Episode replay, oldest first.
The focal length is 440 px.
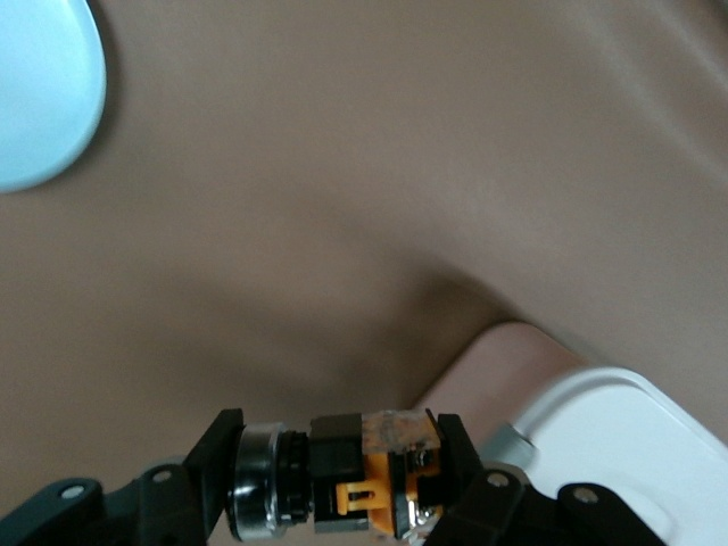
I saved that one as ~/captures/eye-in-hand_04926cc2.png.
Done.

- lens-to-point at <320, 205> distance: 376 mm
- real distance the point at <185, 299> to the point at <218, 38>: 210 mm
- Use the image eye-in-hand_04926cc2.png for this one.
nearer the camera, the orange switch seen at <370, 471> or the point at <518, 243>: The orange switch seen at <370, 471>
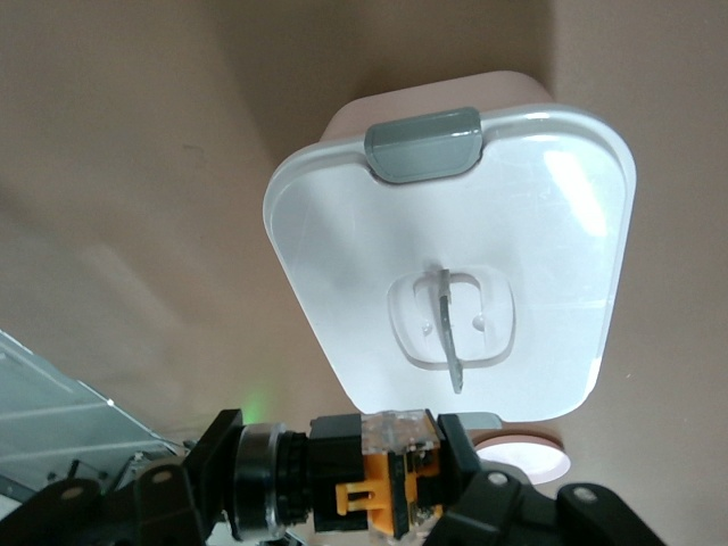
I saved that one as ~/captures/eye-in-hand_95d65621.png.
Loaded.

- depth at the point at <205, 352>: 694 mm
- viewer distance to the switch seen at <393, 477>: 126 mm
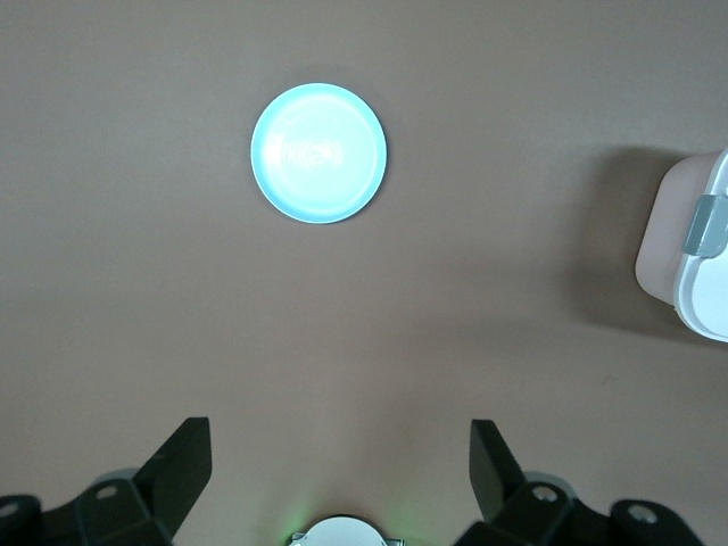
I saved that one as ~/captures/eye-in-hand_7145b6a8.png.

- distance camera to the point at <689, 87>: 582 mm
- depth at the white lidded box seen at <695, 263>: 476 mm
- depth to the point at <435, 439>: 691 mm
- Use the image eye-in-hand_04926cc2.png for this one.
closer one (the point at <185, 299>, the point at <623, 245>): The point at <185, 299>
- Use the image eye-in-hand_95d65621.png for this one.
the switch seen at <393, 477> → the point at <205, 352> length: 628 mm
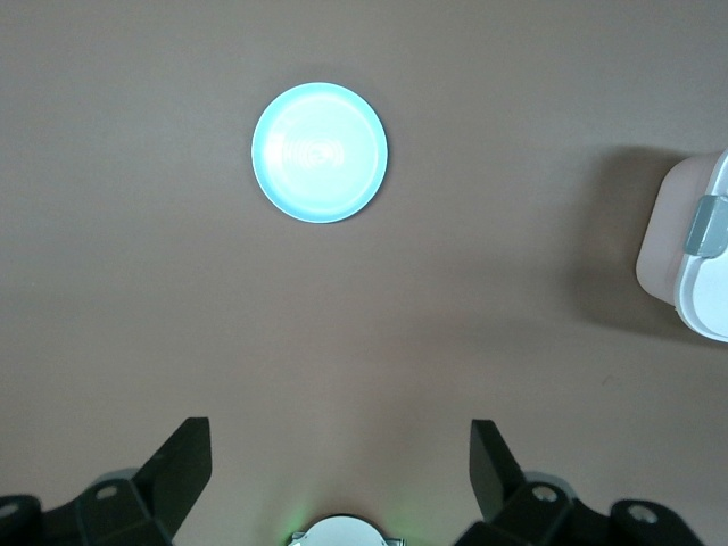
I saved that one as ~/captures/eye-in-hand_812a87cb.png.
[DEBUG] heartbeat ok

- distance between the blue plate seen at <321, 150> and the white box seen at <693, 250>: 459 mm
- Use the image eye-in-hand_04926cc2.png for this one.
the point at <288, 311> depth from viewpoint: 403 mm
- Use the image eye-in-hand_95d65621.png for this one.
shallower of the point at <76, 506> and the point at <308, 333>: The point at <76, 506>
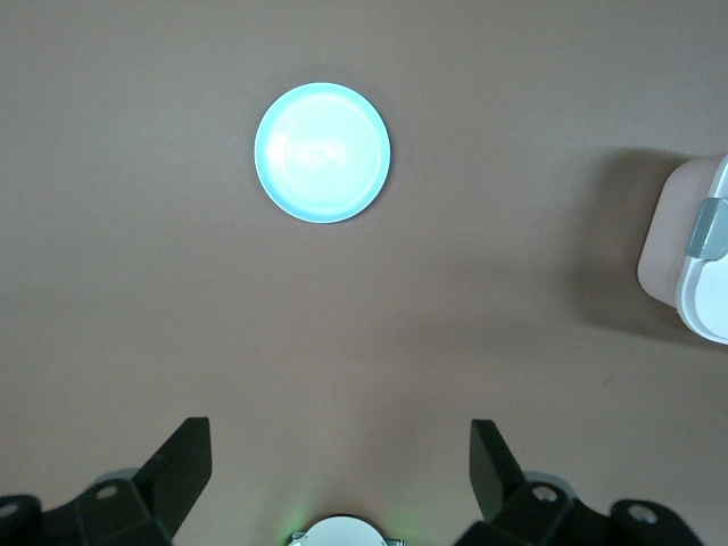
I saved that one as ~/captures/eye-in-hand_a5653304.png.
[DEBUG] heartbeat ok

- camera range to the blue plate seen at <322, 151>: 603 mm
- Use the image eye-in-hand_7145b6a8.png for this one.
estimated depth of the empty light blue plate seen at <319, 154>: 604 mm
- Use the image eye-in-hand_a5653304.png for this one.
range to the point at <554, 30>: 574 mm
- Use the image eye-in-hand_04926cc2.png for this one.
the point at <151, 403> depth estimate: 408 mm
